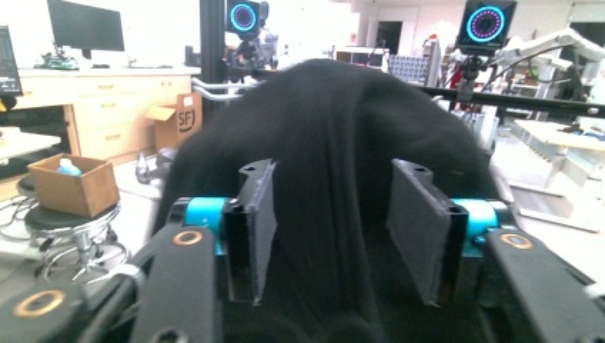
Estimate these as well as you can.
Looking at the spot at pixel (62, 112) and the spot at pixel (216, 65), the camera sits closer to the spot at pixel (216, 65).
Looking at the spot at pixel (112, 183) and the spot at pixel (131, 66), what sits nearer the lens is the spot at pixel (112, 183).
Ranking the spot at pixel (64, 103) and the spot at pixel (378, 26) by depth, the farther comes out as the spot at pixel (378, 26).
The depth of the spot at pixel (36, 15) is 257 cm.
